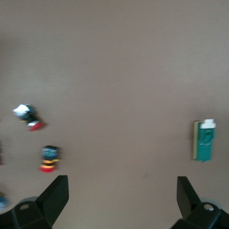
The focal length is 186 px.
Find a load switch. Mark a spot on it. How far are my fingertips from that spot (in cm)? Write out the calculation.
Where the fingertips would meet: at (122, 186), depth ~ 16.4 cm
Load switch: at (204, 141), depth ~ 55.9 cm
Ahead = object depth - fingertip depth = 55.9 - 16.4 = 39.5 cm
Right of the fingertips ~ 22.2 cm
Down from the fingertips ~ 1.3 cm
Straight-line distance = sqrt(ahead**2 + right**2 + down**2) = sqrt(39.5**2 + 22.2**2 + 1.3**2) = 45.3 cm
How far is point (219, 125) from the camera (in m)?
0.59
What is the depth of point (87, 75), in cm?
54.7
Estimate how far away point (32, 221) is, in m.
0.09
